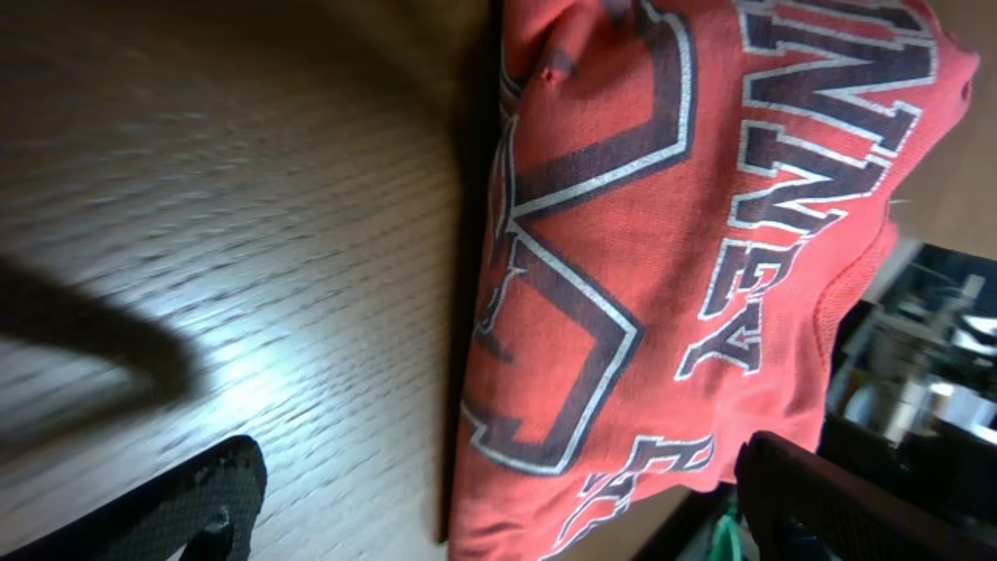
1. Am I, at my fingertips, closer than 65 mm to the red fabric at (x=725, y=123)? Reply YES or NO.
NO
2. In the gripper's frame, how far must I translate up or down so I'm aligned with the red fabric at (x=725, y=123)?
up: 55 mm
